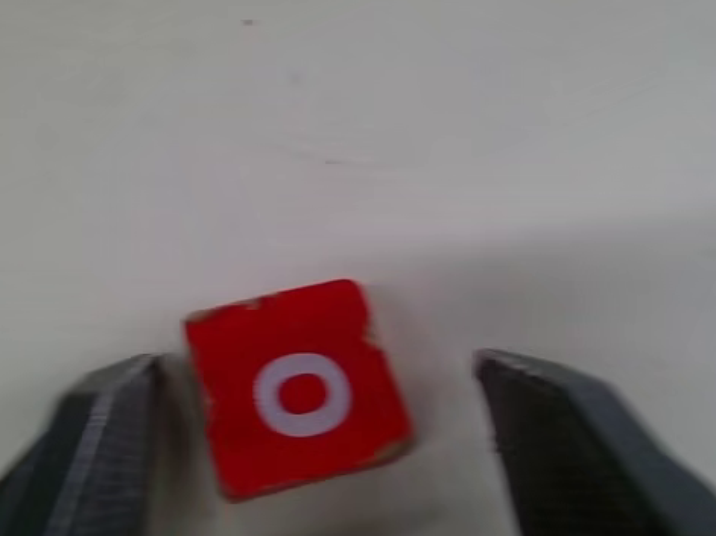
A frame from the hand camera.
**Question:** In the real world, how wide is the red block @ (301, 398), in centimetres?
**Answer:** 3.1 centimetres

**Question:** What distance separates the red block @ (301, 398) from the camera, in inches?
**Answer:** 3.9 inches

